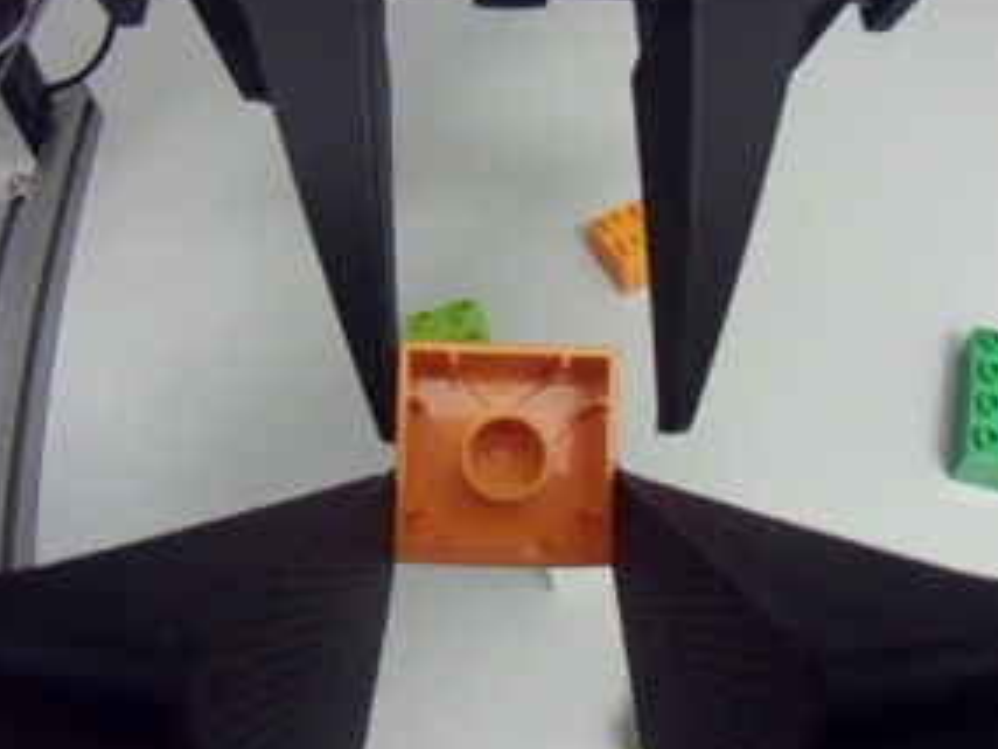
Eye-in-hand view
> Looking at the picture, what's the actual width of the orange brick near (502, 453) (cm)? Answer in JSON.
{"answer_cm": 3.2}
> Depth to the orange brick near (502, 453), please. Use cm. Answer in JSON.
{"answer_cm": 11.6}
